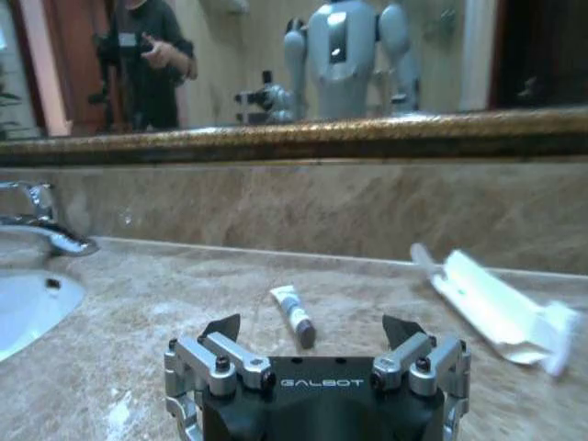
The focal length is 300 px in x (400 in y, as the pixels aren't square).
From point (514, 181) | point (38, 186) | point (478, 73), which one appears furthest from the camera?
point (478, 73)

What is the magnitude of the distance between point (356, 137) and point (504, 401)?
1.044 feet

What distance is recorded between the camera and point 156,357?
34.3cm

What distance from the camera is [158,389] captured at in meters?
0.304

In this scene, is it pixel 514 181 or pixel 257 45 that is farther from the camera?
pixel 257 45

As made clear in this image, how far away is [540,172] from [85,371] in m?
0.614

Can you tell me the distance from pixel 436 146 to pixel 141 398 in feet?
1.483

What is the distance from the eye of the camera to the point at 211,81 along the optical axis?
7.985ft

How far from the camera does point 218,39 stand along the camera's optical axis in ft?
8.178

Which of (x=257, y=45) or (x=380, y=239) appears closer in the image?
(x=380, y=239)

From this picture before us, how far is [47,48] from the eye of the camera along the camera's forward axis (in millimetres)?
2102

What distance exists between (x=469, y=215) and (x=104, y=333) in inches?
21.04

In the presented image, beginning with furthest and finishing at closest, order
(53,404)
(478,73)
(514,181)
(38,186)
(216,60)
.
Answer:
(216,60) > (478,73) > (38,186) > (514,181) > (53,404)

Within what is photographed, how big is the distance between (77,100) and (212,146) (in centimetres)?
222.5

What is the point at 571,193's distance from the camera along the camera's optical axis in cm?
41.1

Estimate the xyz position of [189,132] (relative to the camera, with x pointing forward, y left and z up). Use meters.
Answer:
(0.561, 0.200, 0.134)

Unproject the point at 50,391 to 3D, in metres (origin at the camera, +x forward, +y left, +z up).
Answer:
(0.313, 0.258, -0.130)

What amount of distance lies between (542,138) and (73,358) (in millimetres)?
637

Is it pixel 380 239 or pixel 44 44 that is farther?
pixel 44 44

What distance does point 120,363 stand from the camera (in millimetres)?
340

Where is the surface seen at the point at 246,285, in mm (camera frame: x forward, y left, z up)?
(472, 78, -68)

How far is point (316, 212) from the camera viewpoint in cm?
52.8

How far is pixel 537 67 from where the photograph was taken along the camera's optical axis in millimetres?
1164
